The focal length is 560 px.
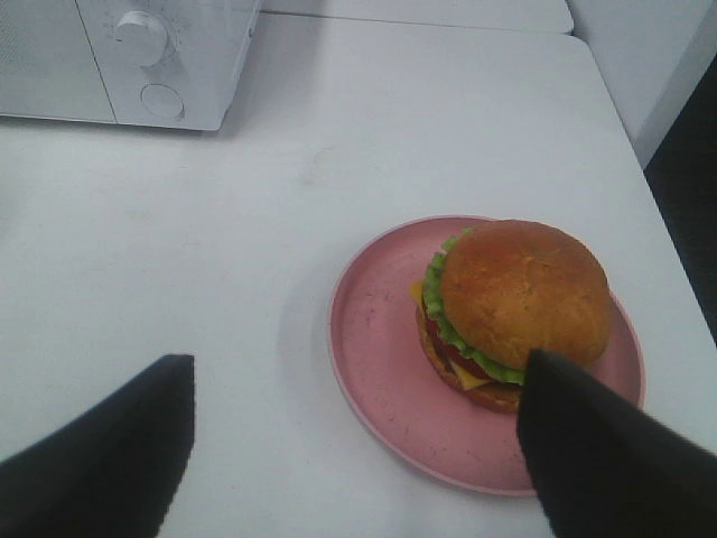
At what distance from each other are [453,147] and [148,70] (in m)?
0.28

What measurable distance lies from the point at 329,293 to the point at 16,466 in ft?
1.14

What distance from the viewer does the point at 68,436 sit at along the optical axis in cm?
8.3

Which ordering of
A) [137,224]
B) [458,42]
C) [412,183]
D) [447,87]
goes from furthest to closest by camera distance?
[458,42], [447,87], [412,183], [137,224]

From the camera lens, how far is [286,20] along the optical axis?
2.207ft

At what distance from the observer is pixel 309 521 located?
1.049 ft

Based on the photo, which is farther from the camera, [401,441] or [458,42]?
[458,42]

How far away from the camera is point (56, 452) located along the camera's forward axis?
0.08 meters

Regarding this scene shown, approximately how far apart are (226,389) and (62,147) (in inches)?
11.63

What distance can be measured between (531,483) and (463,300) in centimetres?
11.5

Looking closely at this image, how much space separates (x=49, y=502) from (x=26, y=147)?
0.53 meters

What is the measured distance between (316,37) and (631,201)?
385 millimetres

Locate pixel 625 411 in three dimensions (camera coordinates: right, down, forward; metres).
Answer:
(0.043, 0.027, 0.091)

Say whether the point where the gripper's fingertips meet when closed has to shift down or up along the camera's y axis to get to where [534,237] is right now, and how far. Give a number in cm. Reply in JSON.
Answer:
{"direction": "up", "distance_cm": 3.7}

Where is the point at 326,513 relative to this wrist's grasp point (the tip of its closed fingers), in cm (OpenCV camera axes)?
(-1.8, 12.1, 20.2)

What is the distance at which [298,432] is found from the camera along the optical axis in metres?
0.35

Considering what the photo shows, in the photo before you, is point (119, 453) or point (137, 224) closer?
point (119, 453)

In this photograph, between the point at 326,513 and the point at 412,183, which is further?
the point at 412,183

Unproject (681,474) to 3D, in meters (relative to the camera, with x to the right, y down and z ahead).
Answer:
(0.042, 0.029, 0.073)

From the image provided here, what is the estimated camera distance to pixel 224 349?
387 millimetres

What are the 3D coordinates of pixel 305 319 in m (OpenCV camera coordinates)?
(-0.038, 0.053, 0.404)

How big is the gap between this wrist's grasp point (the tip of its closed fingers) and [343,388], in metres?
0.24

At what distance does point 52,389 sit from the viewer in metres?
0.36

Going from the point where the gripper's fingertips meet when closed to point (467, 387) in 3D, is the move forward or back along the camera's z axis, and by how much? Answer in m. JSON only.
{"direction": "forward", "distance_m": 0.212}

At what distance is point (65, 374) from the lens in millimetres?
370

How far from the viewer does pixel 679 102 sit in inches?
20.53

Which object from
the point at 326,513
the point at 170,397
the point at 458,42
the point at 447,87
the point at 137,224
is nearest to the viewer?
the point at 170,397
